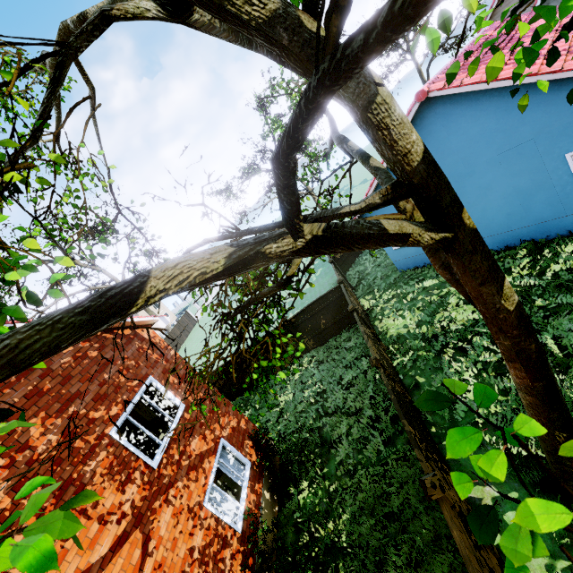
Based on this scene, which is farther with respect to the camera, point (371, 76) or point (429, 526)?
point (429, 526)

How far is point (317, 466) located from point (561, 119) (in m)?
12.9

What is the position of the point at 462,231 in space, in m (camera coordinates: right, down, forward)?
(1.93, -0.60, 3.14)

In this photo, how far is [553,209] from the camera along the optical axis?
9844 mm

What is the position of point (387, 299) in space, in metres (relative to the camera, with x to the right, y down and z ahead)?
(5.09, 0.66, 14.48)

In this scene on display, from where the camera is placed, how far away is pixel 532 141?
9.00 m

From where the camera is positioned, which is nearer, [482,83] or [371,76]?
[371,76]

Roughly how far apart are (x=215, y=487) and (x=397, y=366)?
7002 mm

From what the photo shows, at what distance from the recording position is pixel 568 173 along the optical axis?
9.00 meters

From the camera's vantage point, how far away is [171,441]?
24.7 feet

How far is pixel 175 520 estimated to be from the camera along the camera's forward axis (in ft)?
21.1

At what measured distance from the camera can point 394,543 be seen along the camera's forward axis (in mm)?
6457

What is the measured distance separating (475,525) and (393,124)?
2956 mm

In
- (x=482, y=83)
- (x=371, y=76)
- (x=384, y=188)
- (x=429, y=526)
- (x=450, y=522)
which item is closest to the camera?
(x=371, y=76)

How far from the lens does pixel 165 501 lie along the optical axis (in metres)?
6.49

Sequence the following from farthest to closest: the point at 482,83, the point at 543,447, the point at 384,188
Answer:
the point at 482,83 → the point at 543,447 → the point at 384,188

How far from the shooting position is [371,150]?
73438 millimetres

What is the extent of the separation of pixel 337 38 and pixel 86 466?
25.1 ft

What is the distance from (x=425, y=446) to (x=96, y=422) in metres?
7.16

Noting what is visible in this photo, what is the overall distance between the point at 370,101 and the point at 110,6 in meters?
2.63

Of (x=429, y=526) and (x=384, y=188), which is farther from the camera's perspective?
(x=429, y=526)

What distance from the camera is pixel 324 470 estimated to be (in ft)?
30.0

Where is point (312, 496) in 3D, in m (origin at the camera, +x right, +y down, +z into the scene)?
(0.78, 6.39, 8.72)
